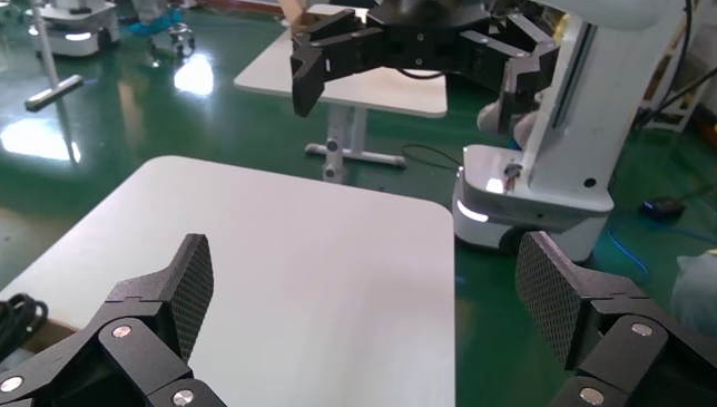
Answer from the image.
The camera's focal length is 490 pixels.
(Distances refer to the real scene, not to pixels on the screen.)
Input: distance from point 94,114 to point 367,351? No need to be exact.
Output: about 2.9m
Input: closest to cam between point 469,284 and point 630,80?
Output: point 630,80
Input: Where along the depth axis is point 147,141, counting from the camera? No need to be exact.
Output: about 2.7m
